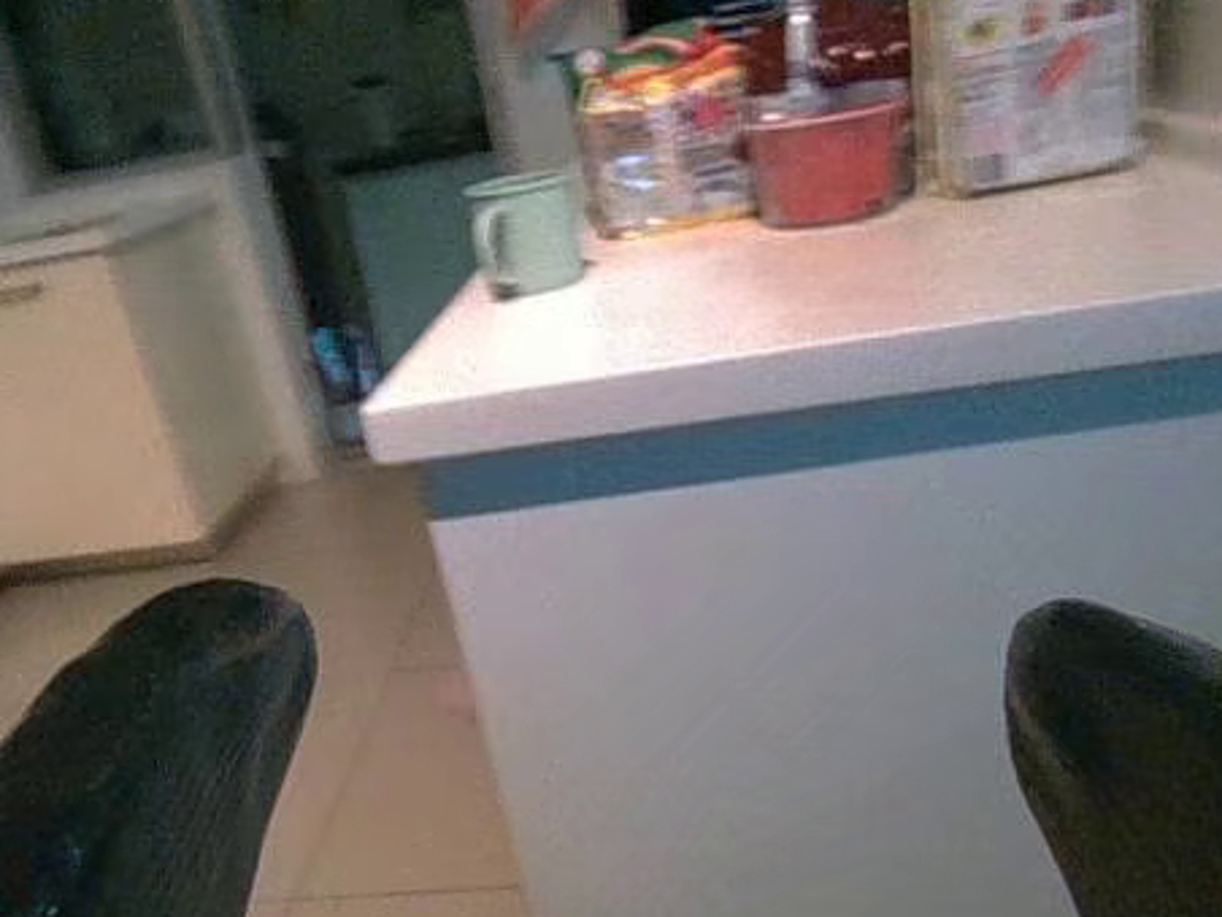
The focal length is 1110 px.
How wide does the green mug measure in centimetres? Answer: 7.2 centimetres.
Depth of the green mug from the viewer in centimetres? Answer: 74.8 centimetres.
